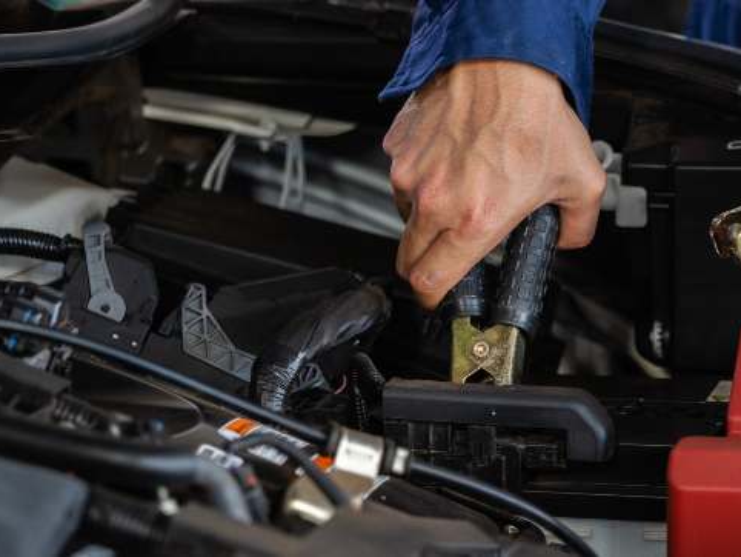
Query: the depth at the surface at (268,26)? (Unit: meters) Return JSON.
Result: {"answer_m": 1.63}
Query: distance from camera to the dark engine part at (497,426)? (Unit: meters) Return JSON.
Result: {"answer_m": 1.13}
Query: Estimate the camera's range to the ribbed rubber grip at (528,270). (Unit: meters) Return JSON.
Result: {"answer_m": 1.26}
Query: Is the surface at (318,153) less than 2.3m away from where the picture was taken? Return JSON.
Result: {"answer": true}
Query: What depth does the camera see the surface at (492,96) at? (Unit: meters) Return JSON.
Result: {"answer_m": 1.28}
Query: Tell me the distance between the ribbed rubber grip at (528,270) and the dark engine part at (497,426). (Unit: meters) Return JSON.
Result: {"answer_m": 0.16}
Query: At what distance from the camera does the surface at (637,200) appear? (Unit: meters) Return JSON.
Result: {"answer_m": 1.39}
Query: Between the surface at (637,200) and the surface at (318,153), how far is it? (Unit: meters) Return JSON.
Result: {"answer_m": 0.40}
